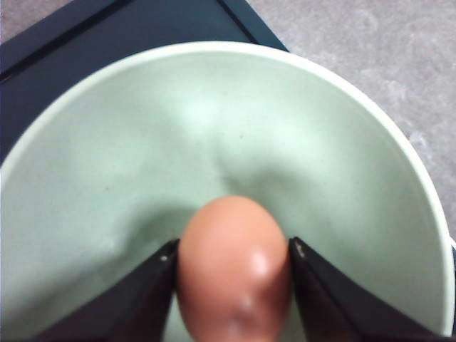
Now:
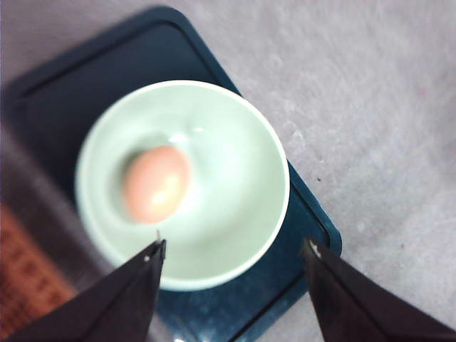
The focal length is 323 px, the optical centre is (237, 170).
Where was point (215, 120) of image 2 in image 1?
[271, 125]
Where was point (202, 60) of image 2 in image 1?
[241, 27]
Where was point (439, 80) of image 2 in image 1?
out of view
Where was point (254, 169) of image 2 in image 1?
[356, 216]
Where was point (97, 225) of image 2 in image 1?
out of view
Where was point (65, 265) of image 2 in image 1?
out of view
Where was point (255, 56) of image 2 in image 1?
[330, 14]
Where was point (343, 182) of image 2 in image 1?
out of view
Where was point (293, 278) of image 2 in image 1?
out of view
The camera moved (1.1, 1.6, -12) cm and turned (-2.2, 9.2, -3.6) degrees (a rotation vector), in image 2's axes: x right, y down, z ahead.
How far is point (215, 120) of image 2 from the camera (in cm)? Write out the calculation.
Match in image 1: (271, 125)
Lens distortion: small
Corrected for the turn = (271, 125) rotated by (2.2, -9.2, 3.6) degrees = (222, 113)
Shift in x = 222 - 215 = 7 px, too small to triangulate
Depth by eye ~ 24.8 cm
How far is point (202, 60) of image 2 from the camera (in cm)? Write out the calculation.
Match in image 1: (241, 27)
Lens distortion: small
Corrected for the turn = (241, 27) rotated by (2.2, -9.2, 3.6) degrees = (198, 9)
Shift in y = 9 - 60 = -51 px
Pixels from centre = 9 - 170 = -161 px
Depth = (focal length * move down - pixels from centre * move ahead) / shift = (323 * 1.6 - (-161) * (-12)) / (-51) = (516.8 - 1932) / (-51) = -1415.2 / (-51) = 27.7 cm
